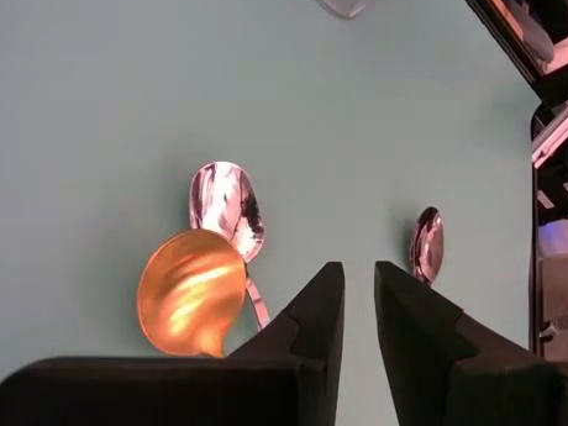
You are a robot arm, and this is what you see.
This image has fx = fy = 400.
how far do the fingers have to go forward to get to the silver spoon at x=224, y=205
In centimetres, please. Leave out the unit. 7.1
How far should the hand move laterally to line up with the silver spoon at x=224, y=205 (centimetres)? Leave out the unit. Use signs: + is right. -5.3
